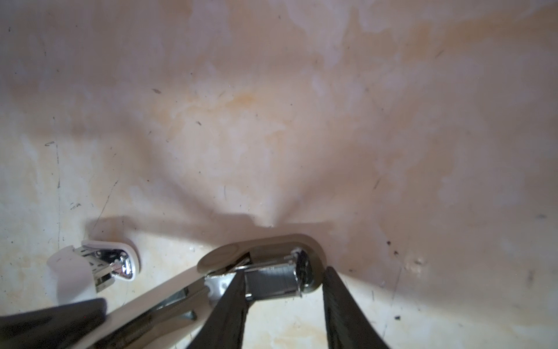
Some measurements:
Input: From where this photo was taken, how far away is the staples at pixel (271, 279)?
Output: About 9 centimeters.
